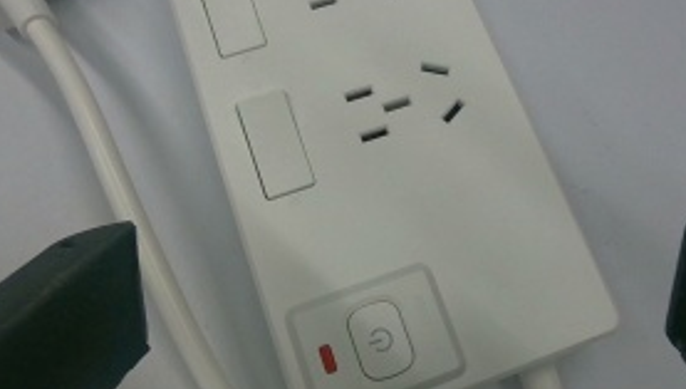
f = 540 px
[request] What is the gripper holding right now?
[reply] The gripper isn't holding anything.
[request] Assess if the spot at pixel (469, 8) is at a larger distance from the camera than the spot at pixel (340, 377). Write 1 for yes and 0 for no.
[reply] 1
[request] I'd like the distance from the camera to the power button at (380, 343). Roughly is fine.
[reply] 129 millimeters.
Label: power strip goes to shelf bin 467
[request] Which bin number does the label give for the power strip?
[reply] The label says the power strip goes to shelf bin 467.
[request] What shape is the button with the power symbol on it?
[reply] A rounded rectangle
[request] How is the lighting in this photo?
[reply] The lighting is dim and rather flat, giving the photo a greyish look.
